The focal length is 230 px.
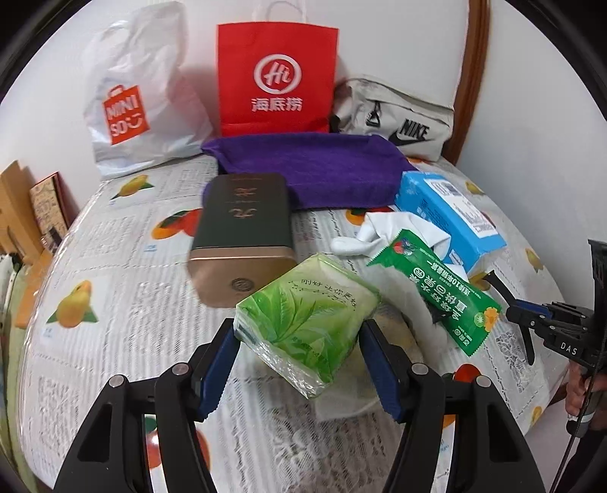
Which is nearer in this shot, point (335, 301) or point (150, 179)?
point (335, 301)

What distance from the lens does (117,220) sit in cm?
25.7

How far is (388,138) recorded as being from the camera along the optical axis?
1.473ft

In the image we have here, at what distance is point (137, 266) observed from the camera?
0.21 meters

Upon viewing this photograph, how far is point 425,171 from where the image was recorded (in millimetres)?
450

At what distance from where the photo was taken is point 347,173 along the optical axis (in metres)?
0.37

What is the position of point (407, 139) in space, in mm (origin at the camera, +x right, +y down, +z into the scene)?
(253, -291, 448)

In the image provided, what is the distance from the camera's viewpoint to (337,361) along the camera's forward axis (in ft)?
0.30

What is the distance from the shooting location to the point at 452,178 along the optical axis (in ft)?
1.52

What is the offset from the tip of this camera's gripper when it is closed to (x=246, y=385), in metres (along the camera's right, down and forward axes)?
(-0.039, 0.054, 0.020)

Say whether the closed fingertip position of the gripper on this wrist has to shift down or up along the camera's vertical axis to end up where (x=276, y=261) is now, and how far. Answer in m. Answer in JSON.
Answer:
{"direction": "up", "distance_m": 0.036}

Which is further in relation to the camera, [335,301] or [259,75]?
[259,75]

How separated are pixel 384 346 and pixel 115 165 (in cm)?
51.2

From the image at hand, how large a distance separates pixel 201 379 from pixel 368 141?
0.50 meters

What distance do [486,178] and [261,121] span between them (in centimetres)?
68.9

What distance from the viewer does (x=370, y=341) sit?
94mm

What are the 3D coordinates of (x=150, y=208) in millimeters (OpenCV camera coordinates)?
(-212, -78, 277)

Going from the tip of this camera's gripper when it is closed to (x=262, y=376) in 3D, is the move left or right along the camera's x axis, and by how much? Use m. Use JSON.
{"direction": "left", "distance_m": 0.027}

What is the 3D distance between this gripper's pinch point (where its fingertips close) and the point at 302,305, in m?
0.03

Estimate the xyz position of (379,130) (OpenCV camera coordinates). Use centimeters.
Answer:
(17.8, -29.5, 43.5)

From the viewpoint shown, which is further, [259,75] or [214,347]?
[259,75]

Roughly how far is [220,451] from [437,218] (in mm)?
317

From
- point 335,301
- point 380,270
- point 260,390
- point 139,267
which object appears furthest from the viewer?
point 139,267

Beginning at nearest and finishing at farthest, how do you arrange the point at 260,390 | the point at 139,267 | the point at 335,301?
the point at 335,301 → the point at 260,390 → the point at 139,267

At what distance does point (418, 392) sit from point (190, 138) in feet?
1.53

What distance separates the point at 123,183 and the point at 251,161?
248 millimetres

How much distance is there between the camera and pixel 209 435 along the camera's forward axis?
0.397 ft
